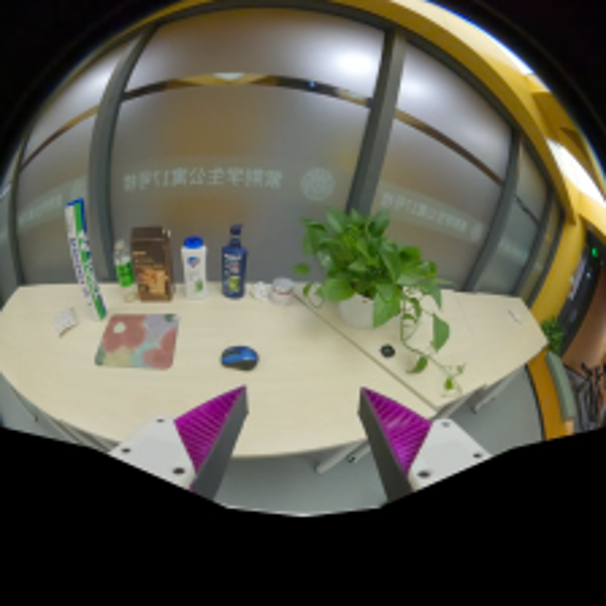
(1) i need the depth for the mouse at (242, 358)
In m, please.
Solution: approx. 0.539 m
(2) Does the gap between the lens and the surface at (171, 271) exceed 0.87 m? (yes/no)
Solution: no
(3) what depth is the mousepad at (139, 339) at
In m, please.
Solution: approx. 0.534 m
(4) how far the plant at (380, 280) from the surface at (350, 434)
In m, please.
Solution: approx. 0.395 m
